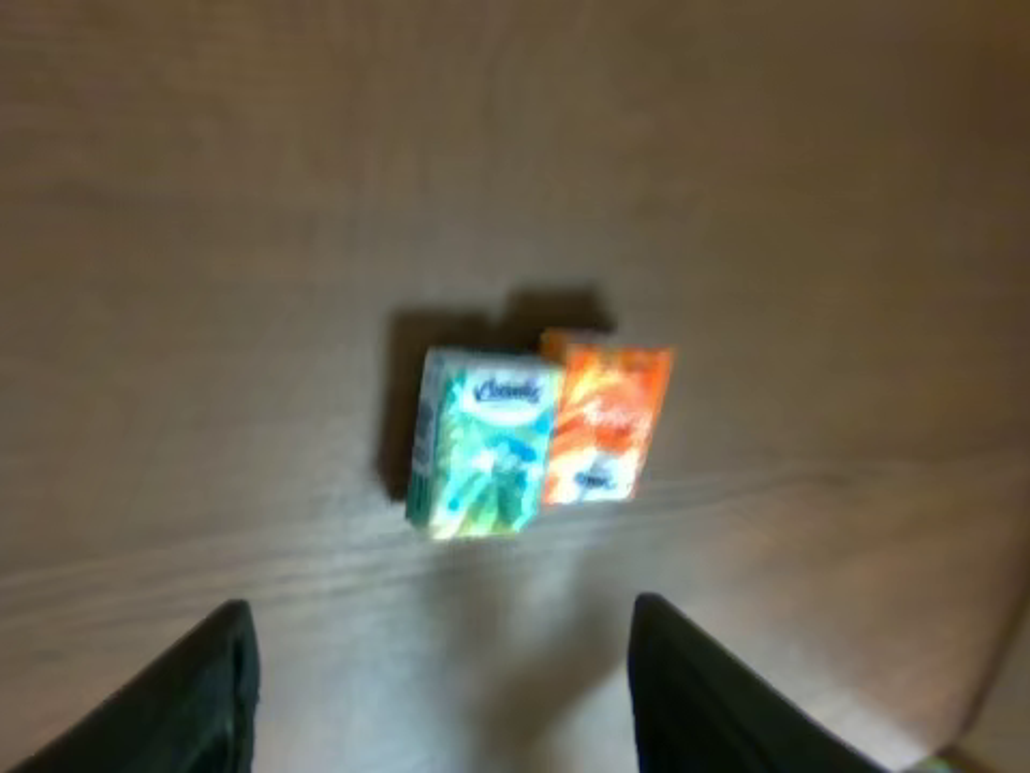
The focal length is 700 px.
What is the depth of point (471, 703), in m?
0.362
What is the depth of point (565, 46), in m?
0.261
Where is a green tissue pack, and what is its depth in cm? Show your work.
Location: (486, 400)
Edge pixels: (414, 439), (546, 455)
Size in pixels = sqrt((546 - 414)**2 + (455 - 439)**2) = 133 px
Physical size ~ 5.4 cm
Depth = focal length * physical size / size in pixels = 700 * 5.4 / 133 = 28.4 cm
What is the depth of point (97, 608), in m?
0.250
